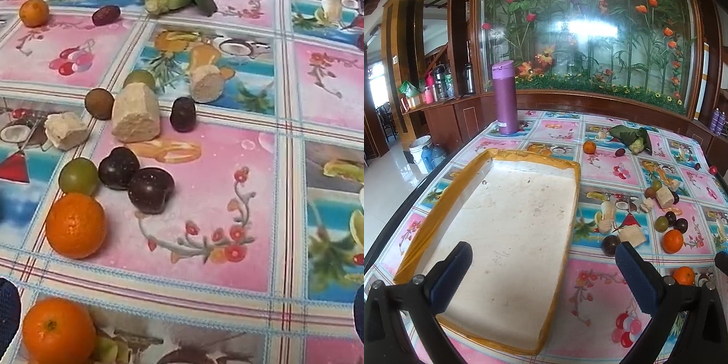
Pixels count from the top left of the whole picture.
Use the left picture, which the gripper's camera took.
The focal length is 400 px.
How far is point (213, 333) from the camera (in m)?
0.190
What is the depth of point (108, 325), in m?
0.190
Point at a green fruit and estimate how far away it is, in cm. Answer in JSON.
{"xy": [79, 175], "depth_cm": 23.3}
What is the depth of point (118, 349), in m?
0.181
